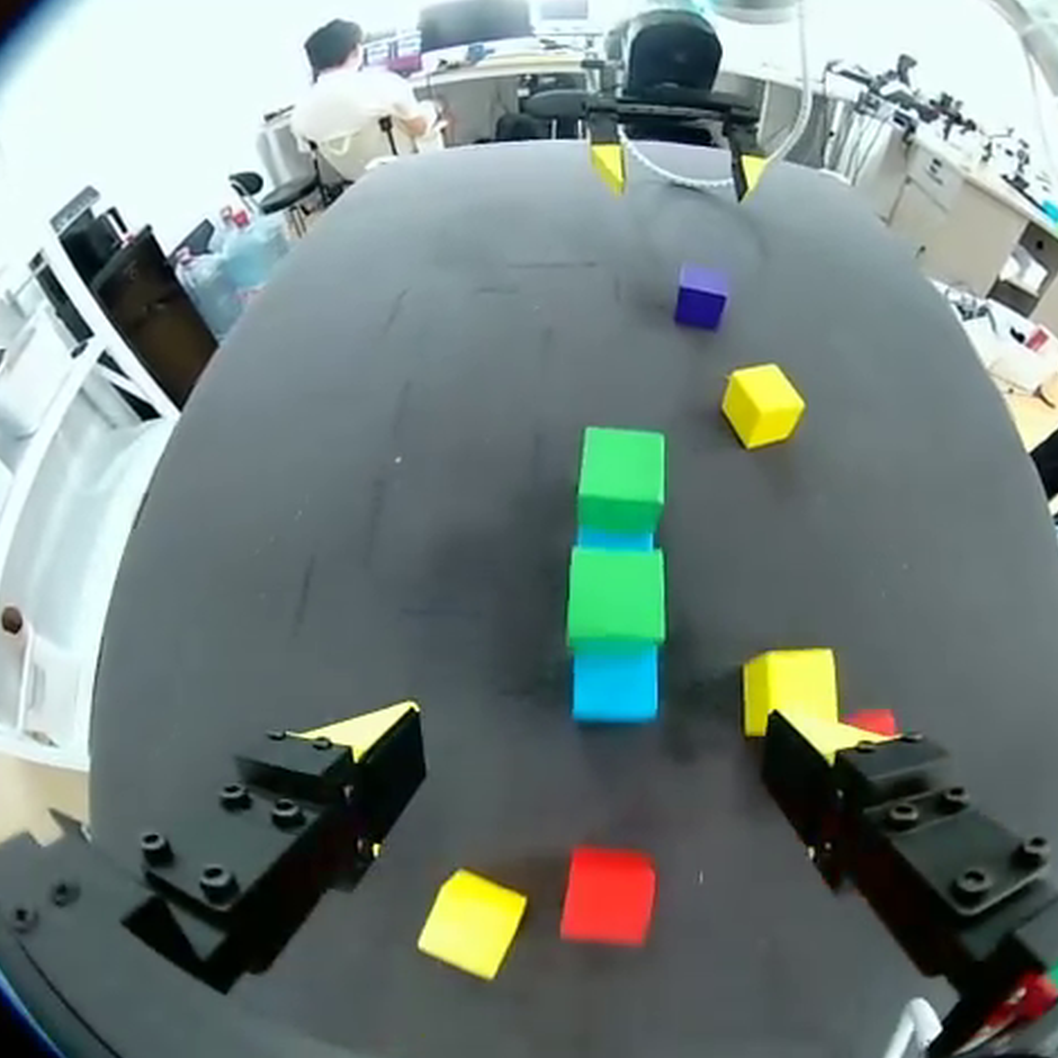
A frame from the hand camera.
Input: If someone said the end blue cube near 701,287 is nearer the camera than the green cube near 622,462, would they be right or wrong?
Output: wrong
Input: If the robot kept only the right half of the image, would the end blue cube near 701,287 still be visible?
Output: yes
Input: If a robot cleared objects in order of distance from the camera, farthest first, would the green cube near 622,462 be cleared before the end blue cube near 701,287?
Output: no
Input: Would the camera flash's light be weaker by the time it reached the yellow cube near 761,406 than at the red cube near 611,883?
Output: yes
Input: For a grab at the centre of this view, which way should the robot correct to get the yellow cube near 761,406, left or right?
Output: right
